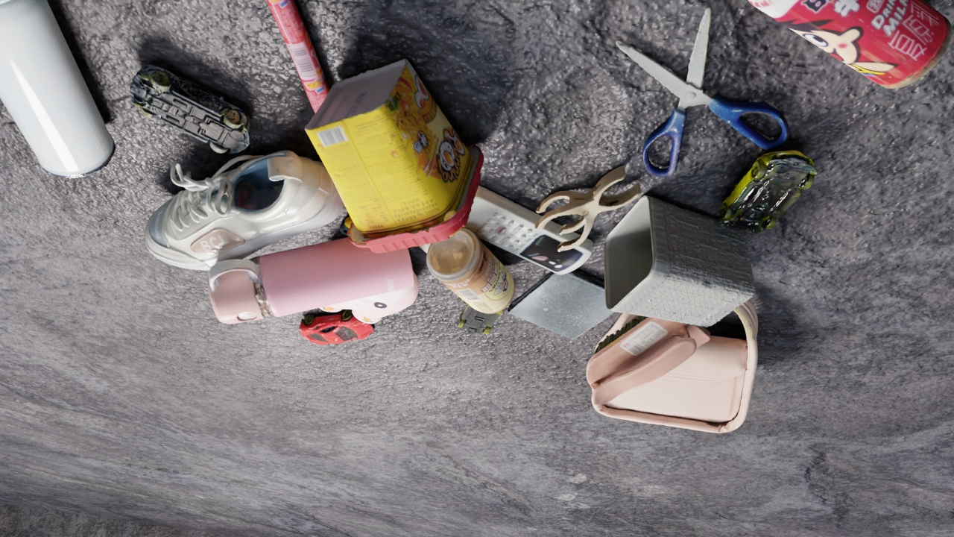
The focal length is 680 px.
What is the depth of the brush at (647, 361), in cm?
74.1
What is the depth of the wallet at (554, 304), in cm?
81.0
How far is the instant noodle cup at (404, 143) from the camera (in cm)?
56.9
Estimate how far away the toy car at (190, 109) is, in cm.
60.1
